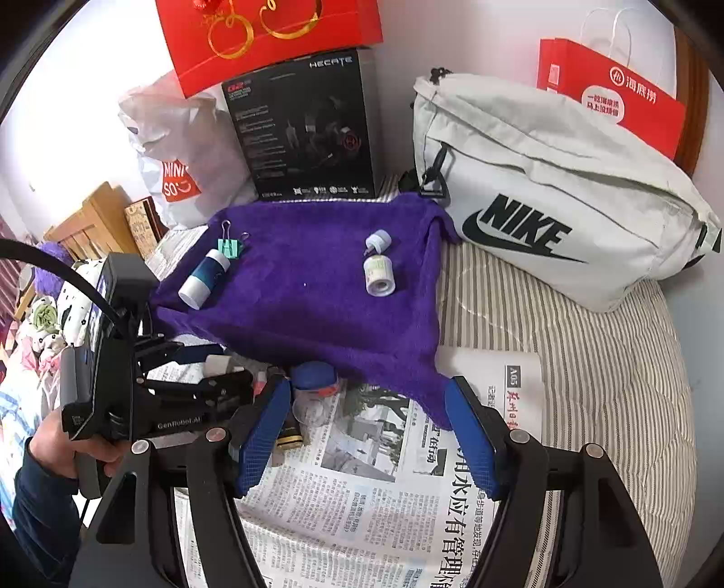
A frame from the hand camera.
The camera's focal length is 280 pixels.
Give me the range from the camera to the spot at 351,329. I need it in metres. It's 0.264 m away.
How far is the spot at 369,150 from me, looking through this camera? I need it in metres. Its depth is about 0.340 m.
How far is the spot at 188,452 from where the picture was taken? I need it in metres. Roughly 0.061 m from the viewpoint.
